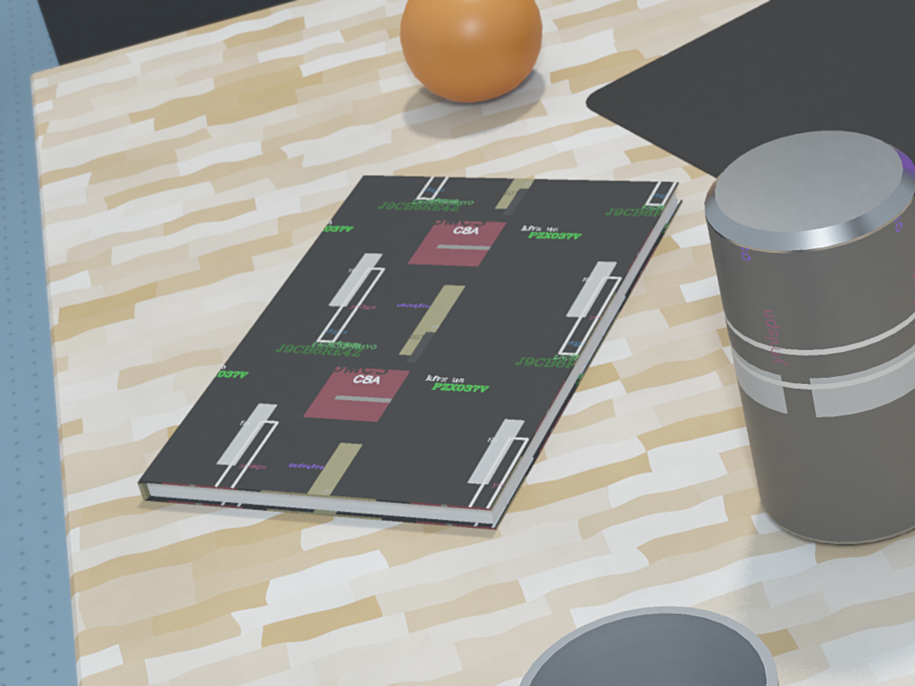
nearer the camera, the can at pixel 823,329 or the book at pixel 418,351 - the can
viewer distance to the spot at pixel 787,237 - 0.800 m
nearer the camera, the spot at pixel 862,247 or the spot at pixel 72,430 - the spot at pixel 862,247
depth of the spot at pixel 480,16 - 1.130 m
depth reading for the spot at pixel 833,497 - 0.851 m
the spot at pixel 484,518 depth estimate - 0.915 m
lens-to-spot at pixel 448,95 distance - 1.153 m
